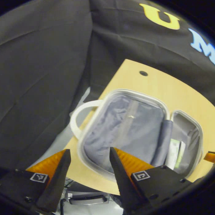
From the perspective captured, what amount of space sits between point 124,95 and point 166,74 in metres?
0.522

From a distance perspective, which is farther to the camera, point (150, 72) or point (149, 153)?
point (150, 72)

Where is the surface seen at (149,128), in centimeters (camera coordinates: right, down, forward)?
(13.8, 7.3, 28.6)

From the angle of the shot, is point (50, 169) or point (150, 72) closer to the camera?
point (50, 169)

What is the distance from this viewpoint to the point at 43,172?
5.8 centimetres

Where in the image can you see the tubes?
[176,153]

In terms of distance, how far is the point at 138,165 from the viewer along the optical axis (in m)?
0.090

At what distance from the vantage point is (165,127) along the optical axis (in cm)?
26.5

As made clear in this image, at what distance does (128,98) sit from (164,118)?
151mm

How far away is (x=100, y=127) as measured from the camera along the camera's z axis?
27.4 centimetres

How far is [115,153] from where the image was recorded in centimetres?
12.5

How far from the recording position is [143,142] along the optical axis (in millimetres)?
259

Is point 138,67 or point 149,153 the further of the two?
point 138,67

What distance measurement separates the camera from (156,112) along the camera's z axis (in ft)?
1.023

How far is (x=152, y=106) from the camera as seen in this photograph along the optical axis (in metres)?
0.325

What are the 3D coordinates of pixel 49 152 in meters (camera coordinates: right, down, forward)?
(-0.794, 0.748, 1.072)

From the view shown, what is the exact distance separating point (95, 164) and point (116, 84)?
0.406 metres

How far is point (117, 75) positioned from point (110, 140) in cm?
40.9
